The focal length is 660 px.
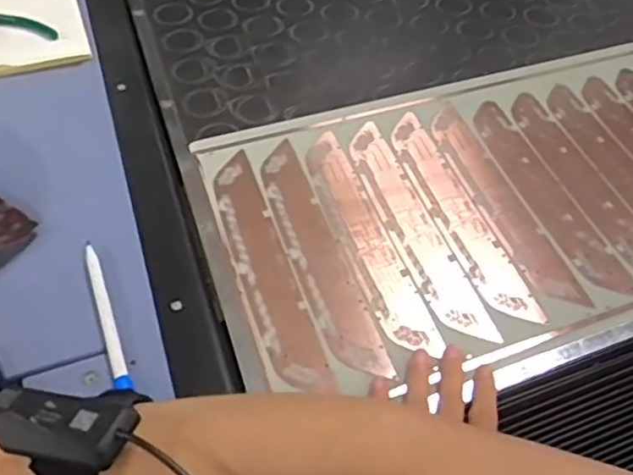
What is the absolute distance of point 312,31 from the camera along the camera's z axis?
0.726 meters

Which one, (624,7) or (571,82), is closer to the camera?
(571,82)

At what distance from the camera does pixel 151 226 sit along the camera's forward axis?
0.560 m

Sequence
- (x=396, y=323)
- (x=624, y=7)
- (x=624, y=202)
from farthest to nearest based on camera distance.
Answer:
(x=624, y=7), (x=624, y=202), (x=396, y=323)

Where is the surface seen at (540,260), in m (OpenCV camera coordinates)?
(0.181, 0.019, 0.513)

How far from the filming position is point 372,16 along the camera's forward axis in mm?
743

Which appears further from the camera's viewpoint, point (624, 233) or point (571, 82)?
point (571, 82)

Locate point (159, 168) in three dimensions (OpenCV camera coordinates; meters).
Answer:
(-0.136, -0.061, 0.603)

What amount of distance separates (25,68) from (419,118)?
1.272 ft

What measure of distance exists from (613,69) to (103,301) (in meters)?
0.540

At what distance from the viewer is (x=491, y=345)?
0.468 metres

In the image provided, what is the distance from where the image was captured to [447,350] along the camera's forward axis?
46.2 cm

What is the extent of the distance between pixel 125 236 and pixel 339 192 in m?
0.177

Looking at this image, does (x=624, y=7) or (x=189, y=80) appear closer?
(x=189, y=80)

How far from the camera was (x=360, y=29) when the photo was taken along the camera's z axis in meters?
0.726

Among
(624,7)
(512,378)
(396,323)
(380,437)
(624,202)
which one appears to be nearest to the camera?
(380,437)

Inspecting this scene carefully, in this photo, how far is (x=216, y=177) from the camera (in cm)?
59.1

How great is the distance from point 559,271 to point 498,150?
0.144 m

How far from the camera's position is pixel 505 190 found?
1.851ft

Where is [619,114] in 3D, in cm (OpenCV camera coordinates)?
(30.0, -12.2, 62.1)

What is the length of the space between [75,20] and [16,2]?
6.6 cm

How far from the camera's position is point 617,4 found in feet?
2.459

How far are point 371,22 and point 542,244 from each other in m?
0.345
